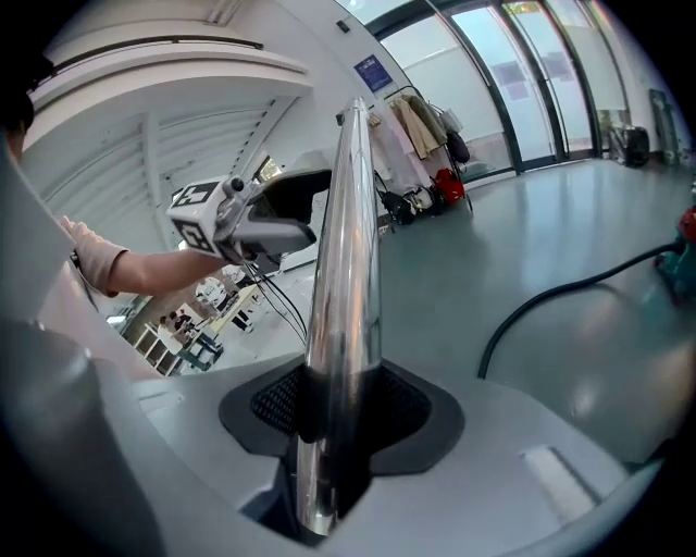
the spot at (320, 149) to the coat rack at (419, 126) dist:
1.51 m.
nearer the camera, the spot at (464, 297) or the spot at (440, 213):
The spot at (464, 297).
